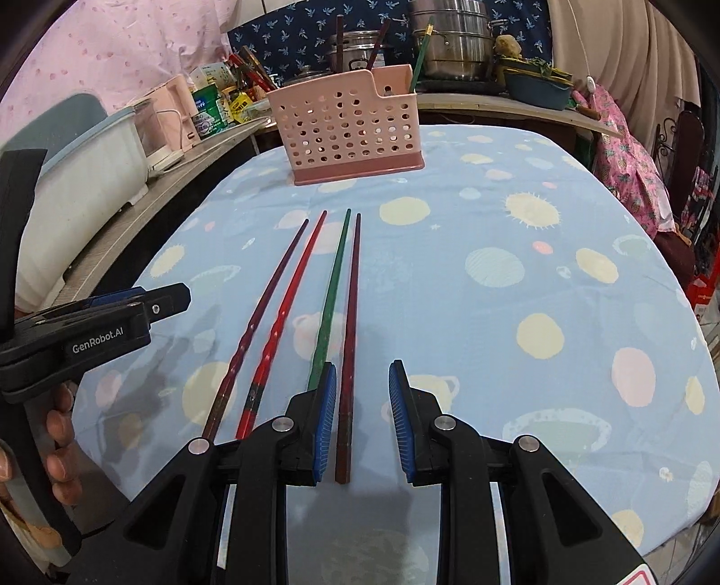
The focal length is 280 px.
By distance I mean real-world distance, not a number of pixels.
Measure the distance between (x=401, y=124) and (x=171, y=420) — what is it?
1.278 feet

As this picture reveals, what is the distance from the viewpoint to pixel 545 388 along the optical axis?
132 millimetres

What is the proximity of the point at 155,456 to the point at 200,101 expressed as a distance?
0.976m

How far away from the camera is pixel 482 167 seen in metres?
0.318

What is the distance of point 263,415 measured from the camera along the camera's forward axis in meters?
0.157

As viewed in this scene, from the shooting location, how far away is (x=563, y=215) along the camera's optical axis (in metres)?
0.229

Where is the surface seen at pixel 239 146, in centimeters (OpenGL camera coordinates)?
(-31.9, 40.5, -59.4)

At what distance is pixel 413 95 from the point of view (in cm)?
26.3

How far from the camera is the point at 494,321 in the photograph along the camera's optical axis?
6.71 inches

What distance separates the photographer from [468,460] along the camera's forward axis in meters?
0.060

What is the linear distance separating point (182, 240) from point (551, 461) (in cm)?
44.8

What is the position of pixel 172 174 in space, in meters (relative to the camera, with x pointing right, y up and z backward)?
(-0.390, 0.263, -0.433)

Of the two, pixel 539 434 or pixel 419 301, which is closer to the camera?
pixel 539 434

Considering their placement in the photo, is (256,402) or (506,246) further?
(506,246)

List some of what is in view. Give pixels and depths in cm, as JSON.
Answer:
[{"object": "pink perforated utensil holder", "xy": [351, 131], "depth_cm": 30.1}]

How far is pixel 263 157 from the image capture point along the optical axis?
530mm

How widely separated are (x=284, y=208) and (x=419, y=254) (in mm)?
190

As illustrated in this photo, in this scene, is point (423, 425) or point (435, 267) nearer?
point (423, 425)
